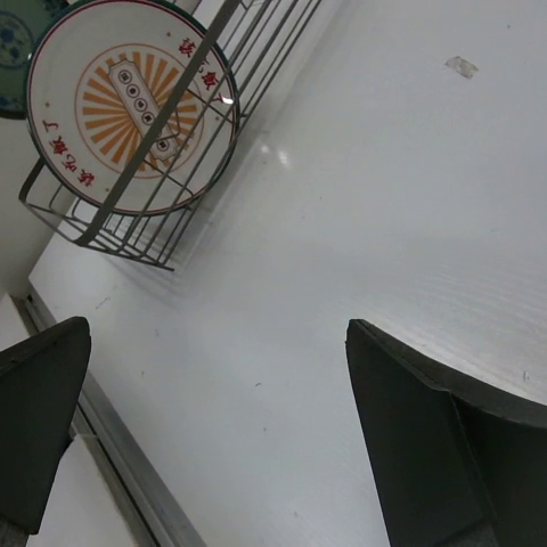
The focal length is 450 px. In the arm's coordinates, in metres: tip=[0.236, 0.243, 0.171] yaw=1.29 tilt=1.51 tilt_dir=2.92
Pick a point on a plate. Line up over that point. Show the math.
Plate: pixel (107, 63)
Going straight down, the gripper lands at: (409, 429)
Offset right in the image ≈ -0.142 m
Offset up in the image ≈ 0.317 m
Image right, in the arm's axes = (cos(yaw), sin(yaw)) = (cos(1.29), sin(1.29)) = (0.277, 0.961)
Image up, in the arm's axes = (-sin(yaw), cos(yaw)) = (-0.961, 0.277)
Move = offset right * image right + offset up * image up = -0.142 * (0.277, 0.961) + 0.317 * (-0.961, 0.277) = (-0.344, -0.049) m
Target = tip + move = (0.236, 0.243) + (-0.344, -0.049) = (-0.108, 0.194) m
Distance to move = sqrt((-0.344)^2 + (-0.049)^2) = 0.347 m
Lined up to begin with (within 0.02 m)? 0.347 >= 0.02, so no
